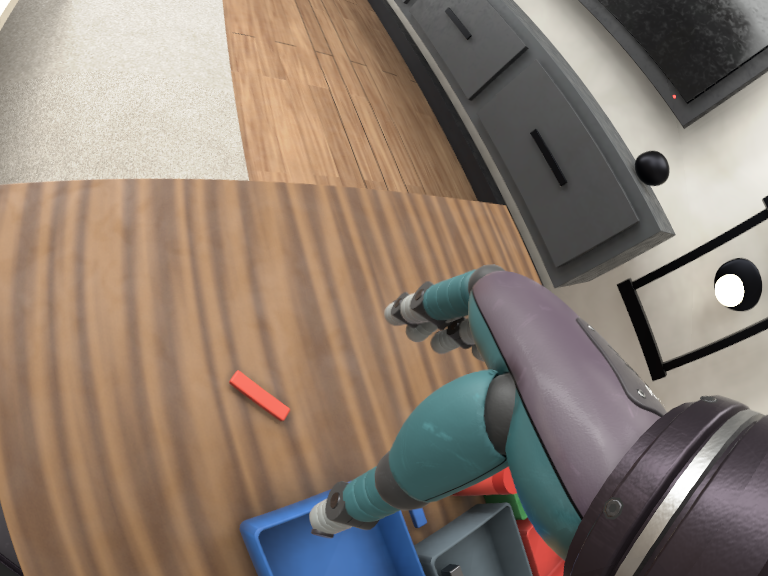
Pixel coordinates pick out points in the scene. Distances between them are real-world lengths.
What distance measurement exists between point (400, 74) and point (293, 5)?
0.908m

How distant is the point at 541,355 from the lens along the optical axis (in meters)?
0.090

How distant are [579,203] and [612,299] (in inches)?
32.70

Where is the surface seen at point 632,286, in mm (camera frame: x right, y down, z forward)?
(1111, -7, 1517)

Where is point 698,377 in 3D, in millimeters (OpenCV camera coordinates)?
(1498, 426, 1419)

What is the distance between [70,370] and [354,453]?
0.272 m

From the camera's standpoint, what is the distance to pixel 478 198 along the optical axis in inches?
89.49

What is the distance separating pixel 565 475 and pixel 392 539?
323mm

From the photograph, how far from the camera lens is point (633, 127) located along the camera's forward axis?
1570 mm

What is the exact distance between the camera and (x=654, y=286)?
1.591 m

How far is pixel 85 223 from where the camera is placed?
0.958 ft

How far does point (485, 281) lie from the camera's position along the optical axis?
0.427 feet

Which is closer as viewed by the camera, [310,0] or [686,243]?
[686,243]

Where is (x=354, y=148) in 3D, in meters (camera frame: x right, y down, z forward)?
(-0.143, -0.675, 1.818)

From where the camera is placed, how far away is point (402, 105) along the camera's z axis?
2277 millimetres

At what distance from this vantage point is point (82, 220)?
0.291 metres

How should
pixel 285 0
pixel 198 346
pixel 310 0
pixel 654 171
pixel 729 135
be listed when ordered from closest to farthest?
1. pixel 198 346
2. pixel 654 171
3. pixel 729 135
4. pixel 285 0
5. pixel 310 0

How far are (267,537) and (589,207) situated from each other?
1.292 metres

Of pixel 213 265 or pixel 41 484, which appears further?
pixel 213 265

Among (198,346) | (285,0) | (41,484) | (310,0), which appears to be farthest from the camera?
(310,0)

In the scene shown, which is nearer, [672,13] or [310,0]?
[672,13]

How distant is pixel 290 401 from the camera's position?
34.9 centimetres

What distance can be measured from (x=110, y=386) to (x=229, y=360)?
4.38 inches
